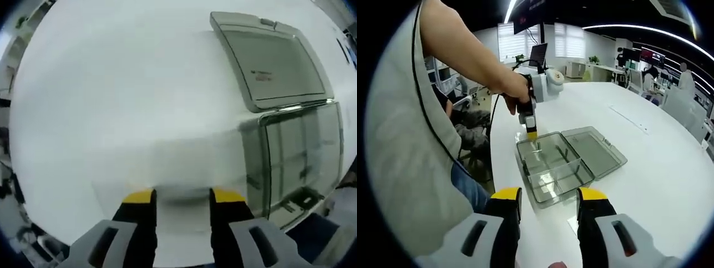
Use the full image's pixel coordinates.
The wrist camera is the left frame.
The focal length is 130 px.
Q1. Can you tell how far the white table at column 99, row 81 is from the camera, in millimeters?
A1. 129

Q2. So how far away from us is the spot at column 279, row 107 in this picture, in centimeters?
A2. 7.9

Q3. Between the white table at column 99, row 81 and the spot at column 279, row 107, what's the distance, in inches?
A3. 7.2

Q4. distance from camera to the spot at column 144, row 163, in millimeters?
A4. 126

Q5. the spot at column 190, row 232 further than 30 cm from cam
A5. No.

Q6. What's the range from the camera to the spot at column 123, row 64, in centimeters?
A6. 12.8

